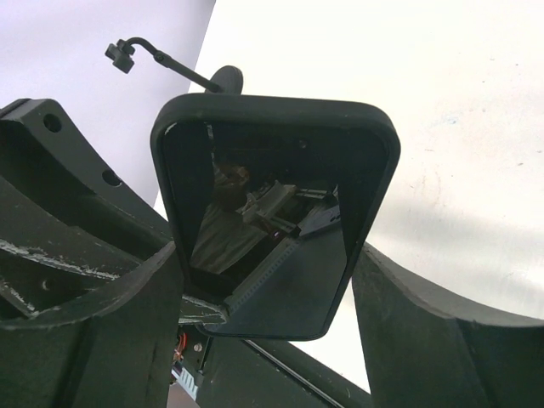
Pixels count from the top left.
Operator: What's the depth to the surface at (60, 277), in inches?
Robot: 5.6 in
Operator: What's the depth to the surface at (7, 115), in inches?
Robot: 5.0 in
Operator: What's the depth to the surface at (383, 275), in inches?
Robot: 4.0 in
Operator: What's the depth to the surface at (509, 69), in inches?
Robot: 12.7 in
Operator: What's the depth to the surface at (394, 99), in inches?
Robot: 15.8 in
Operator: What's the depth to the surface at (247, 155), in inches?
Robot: 3.9 in
